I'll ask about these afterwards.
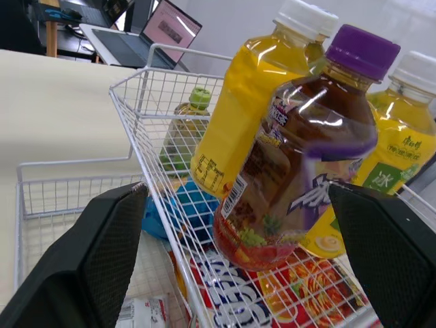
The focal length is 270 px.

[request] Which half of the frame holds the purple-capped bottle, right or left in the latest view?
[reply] right
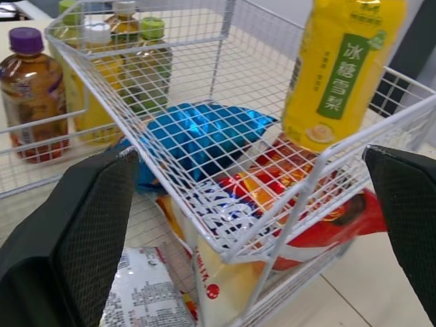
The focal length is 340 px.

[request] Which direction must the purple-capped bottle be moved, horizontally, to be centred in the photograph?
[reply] right
